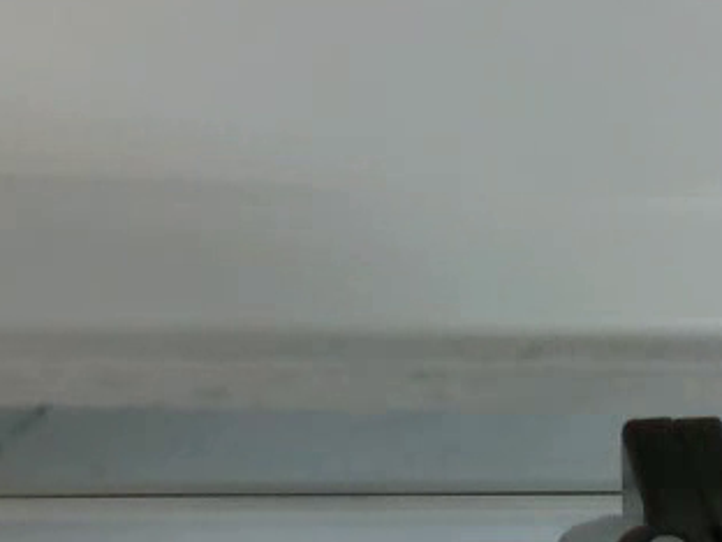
The spot at 130,253 — depth?
=> 20.5 centimeters
The spot at 672,295 or the spot at 313,501, which one's closer?
=> the spot at 672,295
Which one's nearer, the spot at 320,346 or the spot at 306,531?
=> the spot at 320,346
What's the depth of the spot at 417,309 in this frame?
=> 20.3 centimeters
What depth does the camera see the spot at 373,533 at?
=> 51.4 centimeters
Work out how far the spot at 130,253 is from the spot at 306,531.
=> 32.5 centimeters
Judging from the image, how far is the spot at 672,295 from the spot at 417,309?
=> 3.8 centimeters
